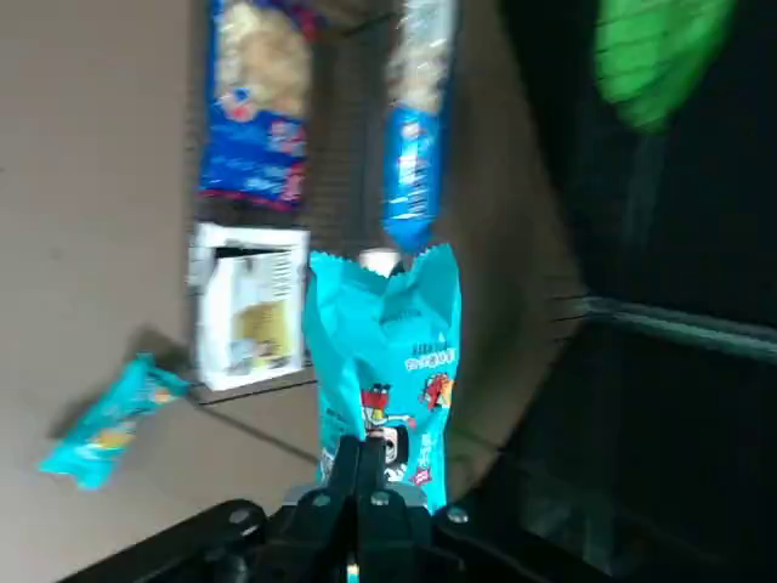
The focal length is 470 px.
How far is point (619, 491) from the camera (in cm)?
82.0
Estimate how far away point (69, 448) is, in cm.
40.0
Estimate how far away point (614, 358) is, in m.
0.952
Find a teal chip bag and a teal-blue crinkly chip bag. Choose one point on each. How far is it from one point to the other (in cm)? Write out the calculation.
Teal chip bag: pixel (381, 334), depth ≈ 14.7 cm
Teal-blue crinkly chip bag: pixel (90, 450), depth ≈ 40.5 cm
Gap across the image ≈ 28.5 cm
Depth gap = 40.5 - 14.7 = 25.8 cm
Total distance = sqrt(gap across the image^2 + depth gap^2) = sqrt(28.5^2 + 25.8^2) = 38.4 cm
